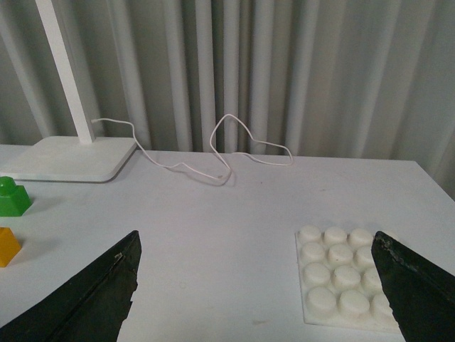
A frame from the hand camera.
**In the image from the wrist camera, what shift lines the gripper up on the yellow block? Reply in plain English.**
Lining the jaws up with the yellow block requires a translation of 11.1 in to the left and 7.2 in down.

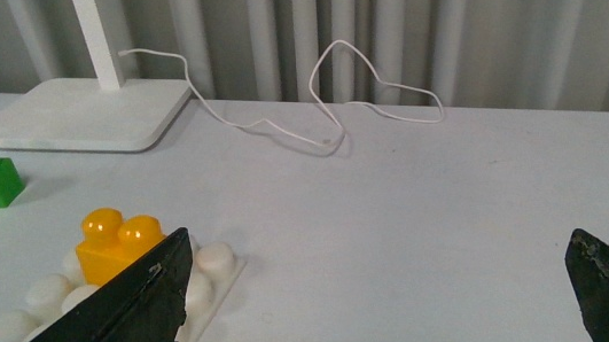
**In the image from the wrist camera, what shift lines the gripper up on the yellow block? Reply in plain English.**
Lining the jaws up with the yellow block requires a translation of 6.0 in to the left and 5.6 in down.

